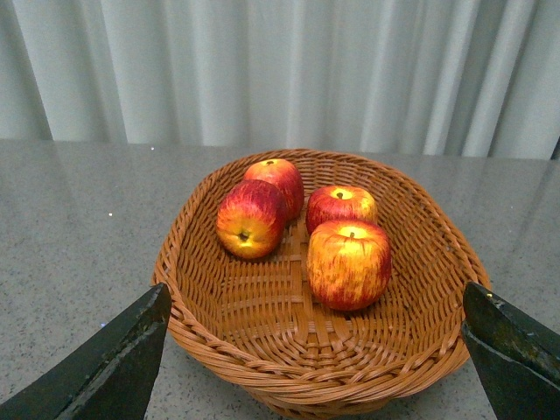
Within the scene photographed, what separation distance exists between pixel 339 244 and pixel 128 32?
55.7 centimetres

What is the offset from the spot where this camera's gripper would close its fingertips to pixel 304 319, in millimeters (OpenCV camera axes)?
(10, 62, 175)

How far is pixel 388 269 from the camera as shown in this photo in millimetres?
266

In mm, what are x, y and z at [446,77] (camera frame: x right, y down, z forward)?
(287, -236, 595)

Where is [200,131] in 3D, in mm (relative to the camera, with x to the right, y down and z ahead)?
(-155, -163, 684)

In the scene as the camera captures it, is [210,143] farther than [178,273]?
Yes

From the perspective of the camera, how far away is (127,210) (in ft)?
1.48

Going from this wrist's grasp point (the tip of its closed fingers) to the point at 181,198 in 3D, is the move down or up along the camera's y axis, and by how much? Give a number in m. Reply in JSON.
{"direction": "up", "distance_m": 0.045}

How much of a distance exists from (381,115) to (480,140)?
0.625 ft

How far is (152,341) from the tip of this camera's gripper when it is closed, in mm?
44

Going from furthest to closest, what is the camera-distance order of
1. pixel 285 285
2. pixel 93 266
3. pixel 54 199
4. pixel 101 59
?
1. pixel 101 59
2. pixel 54 199
3. pixel 93 266
4. pixel 285 285

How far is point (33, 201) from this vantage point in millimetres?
471

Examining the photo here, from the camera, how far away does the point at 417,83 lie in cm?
62.7

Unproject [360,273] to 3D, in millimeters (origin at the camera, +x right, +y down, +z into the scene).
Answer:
(58, 42, 251)

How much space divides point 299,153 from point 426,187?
0.22 metres

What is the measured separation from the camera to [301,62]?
0.59 meters

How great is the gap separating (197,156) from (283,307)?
0.42 meters

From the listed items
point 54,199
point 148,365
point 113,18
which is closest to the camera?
point 148,365

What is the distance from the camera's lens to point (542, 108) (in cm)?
60.9

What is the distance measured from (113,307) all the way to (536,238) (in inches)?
18.39

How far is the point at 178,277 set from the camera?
24.5 centimetres

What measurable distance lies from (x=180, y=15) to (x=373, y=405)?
635mm

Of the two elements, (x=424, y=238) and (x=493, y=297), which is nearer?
(x=493, y=297)

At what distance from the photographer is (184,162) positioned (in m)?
0.60

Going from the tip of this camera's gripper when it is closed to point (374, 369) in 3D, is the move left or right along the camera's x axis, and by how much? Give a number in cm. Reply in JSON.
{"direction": "right", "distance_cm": 3.8}

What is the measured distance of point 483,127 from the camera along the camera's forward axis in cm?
62.7

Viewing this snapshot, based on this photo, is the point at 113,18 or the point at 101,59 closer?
the point at 113,18
